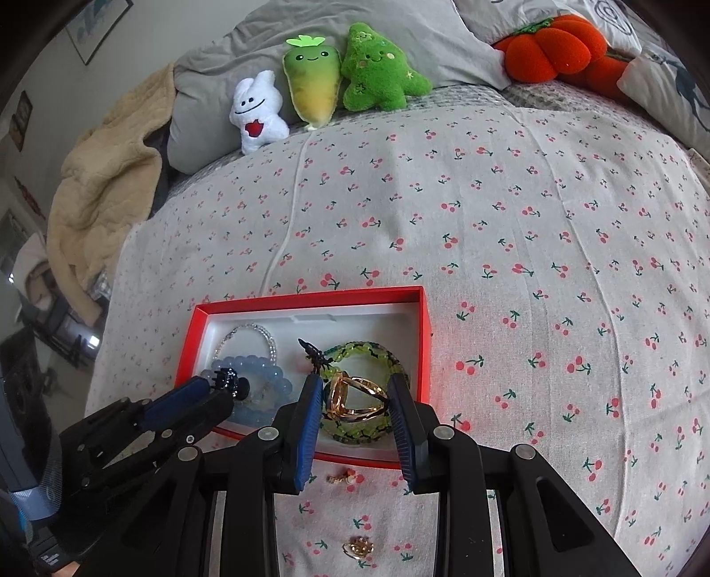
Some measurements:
Query: Can you tell how far the surface at column 166, row 487 is from the camera?
Result: 5.1 cm
Query: camera to the surface at column 466, row 120 longer than camera to the surface at column 239, row 191? Yes or no?
Result: no
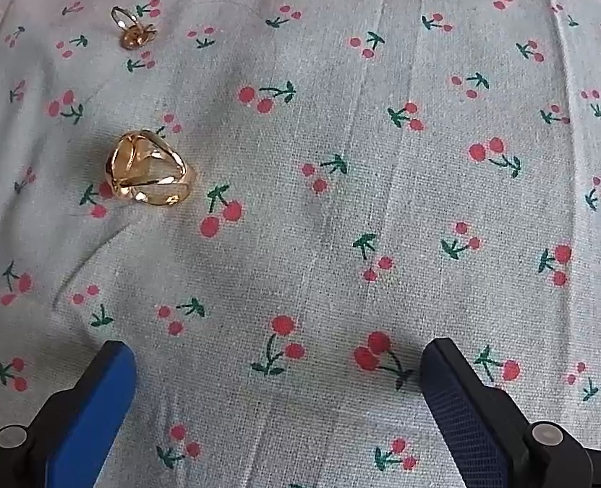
Query: Can you tell how far the surface at column 132, row 324 is from the camera?
Result: 12.3 cm
Query: camera to the surface at column 299, row 142 longer than camera to the surface at column 168, row 432? Yes or no?
Result: yes
